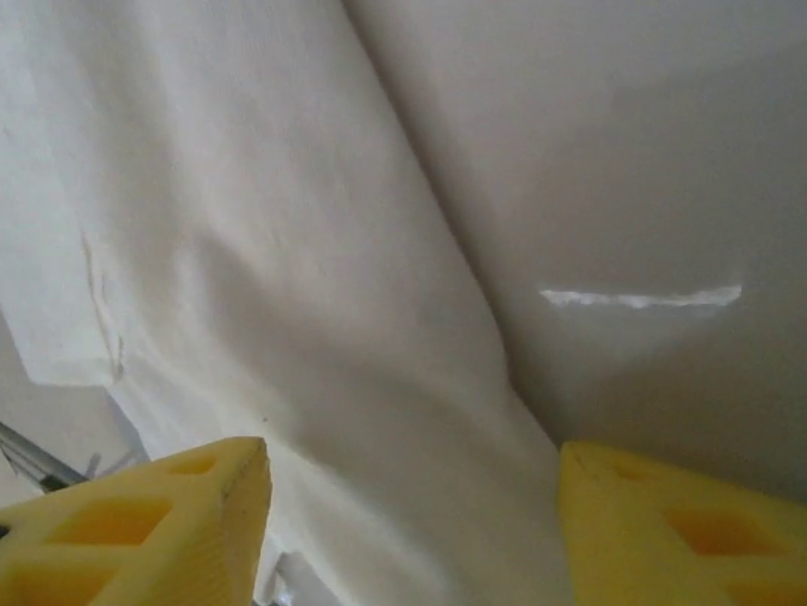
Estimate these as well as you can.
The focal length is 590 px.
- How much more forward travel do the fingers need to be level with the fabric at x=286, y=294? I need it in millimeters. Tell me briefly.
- About 31 mm along the axis.
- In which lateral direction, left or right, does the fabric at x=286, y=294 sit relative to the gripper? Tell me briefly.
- Should be left.
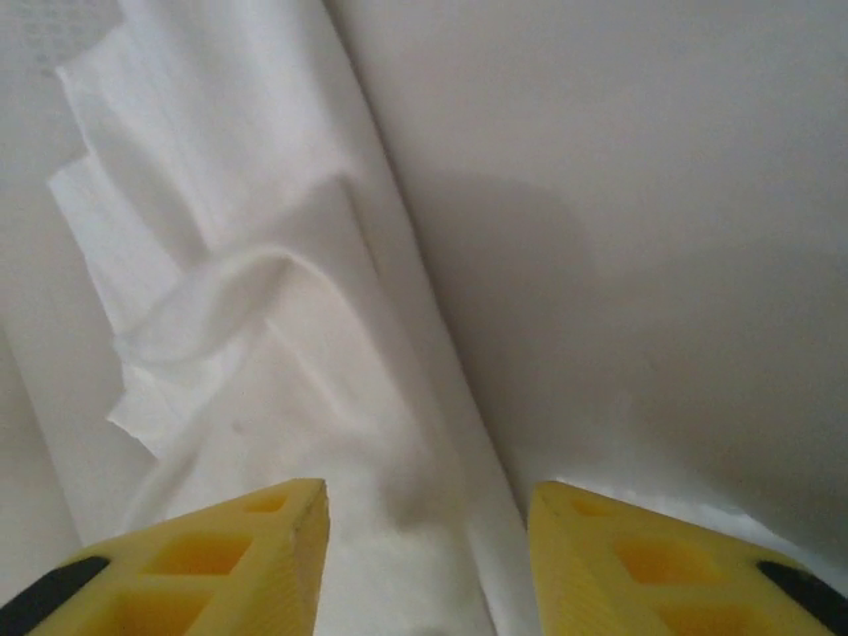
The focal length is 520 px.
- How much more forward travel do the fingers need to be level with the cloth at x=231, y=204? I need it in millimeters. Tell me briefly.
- About 102 mm along the axis.
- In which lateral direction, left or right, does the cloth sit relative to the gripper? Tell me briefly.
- Should be left.
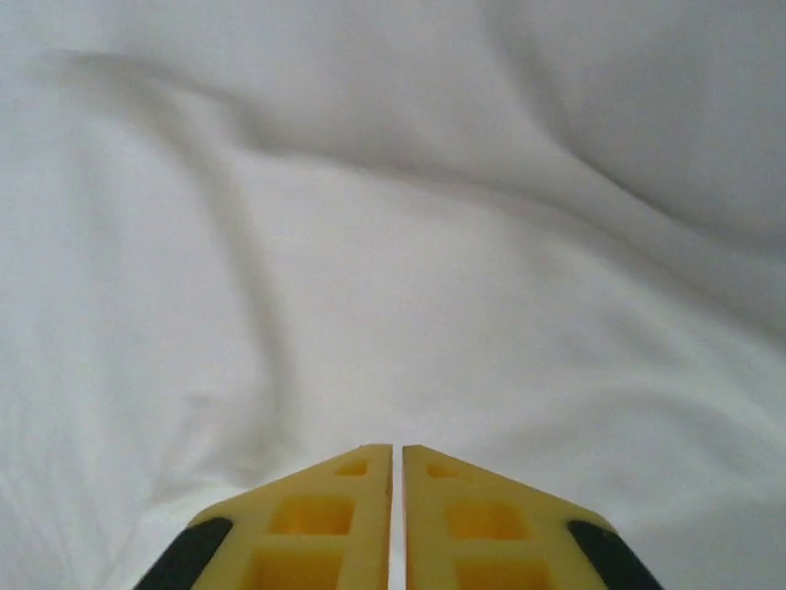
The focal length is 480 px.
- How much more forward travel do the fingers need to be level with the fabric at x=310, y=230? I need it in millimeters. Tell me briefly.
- About 99 mm along the axis.
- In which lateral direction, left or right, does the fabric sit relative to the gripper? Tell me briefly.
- Should be left.
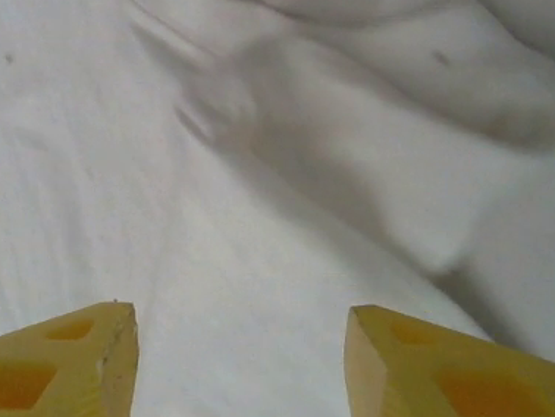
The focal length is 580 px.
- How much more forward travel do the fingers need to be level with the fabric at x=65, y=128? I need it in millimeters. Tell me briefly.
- About 165 mm along the axis.
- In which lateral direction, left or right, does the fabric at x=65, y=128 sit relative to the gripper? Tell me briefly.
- Should be left.
